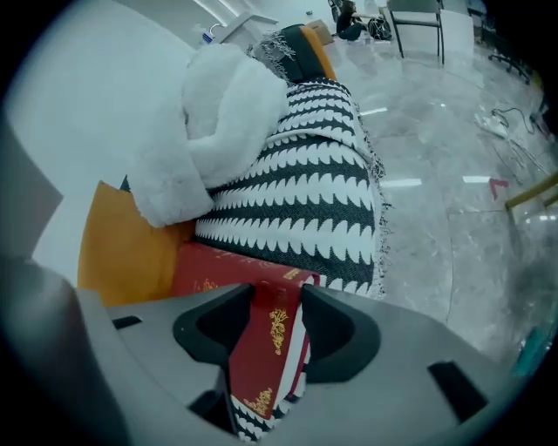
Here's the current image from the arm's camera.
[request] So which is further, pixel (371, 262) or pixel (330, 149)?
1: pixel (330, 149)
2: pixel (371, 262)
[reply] 1: pixel (330, 149)
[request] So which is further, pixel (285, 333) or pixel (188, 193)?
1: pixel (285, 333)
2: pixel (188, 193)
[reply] 2: pixel (188, 193)
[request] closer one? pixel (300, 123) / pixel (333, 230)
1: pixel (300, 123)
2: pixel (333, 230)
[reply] 2: pixel (333, 230)
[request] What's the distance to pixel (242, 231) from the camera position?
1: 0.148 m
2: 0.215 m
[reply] 2: 0.215 m
